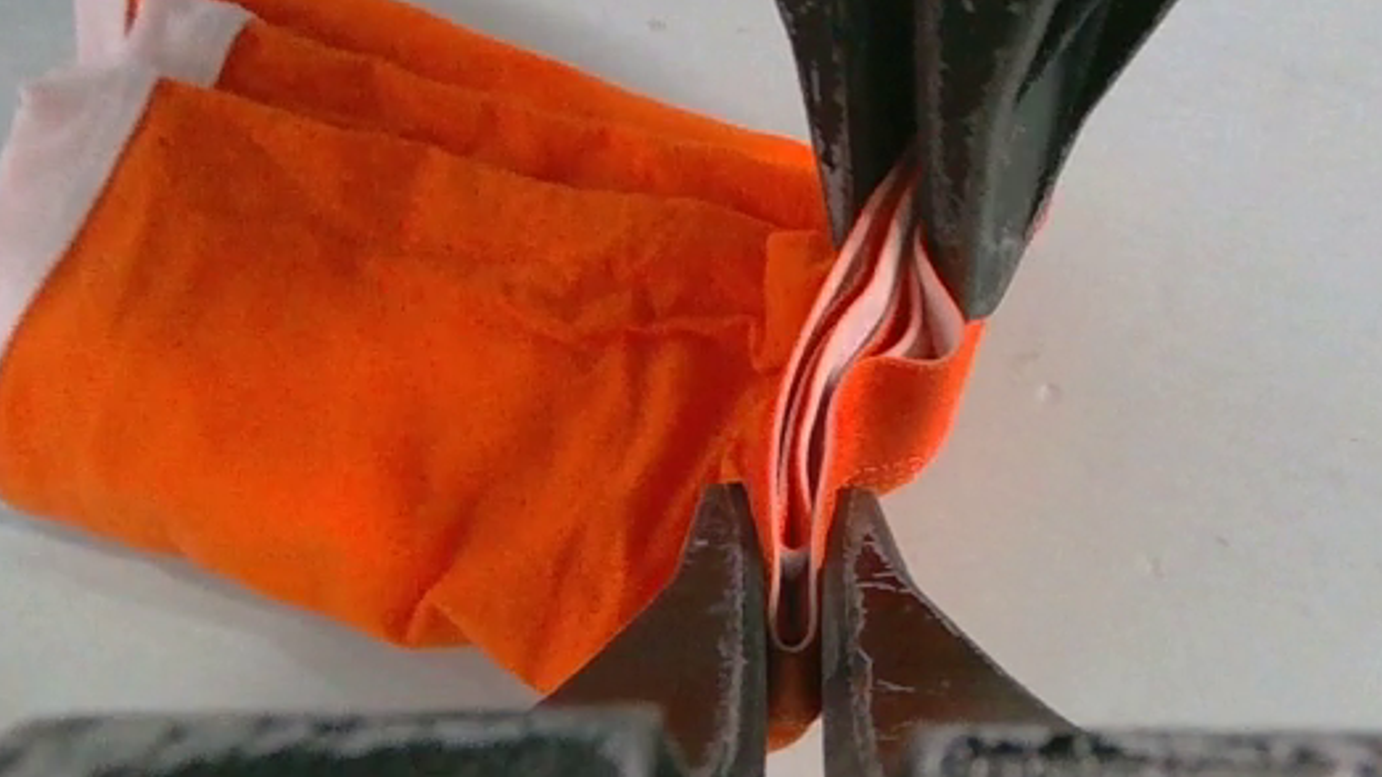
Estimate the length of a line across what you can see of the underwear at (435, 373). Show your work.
Physical size ≈ 10.7 cm
Endpoints: (348, 625), (545, 58)
Size in pixels = √((545 − 348)² + (625 − 58)²) = 600 px
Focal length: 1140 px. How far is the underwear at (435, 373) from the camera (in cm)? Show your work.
Distance from the camera = focal length × physical size / size in pixels = 1140 × 10.7 / 600 = 20.3 cm
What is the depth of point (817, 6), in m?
0.117
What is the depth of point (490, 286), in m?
0.188
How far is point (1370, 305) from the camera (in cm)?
19.2
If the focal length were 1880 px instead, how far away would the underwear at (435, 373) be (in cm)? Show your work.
Distance from the camera = focal length × physical size / size in pixels = 1880 × 10.7 / 600 = 33.5 cm
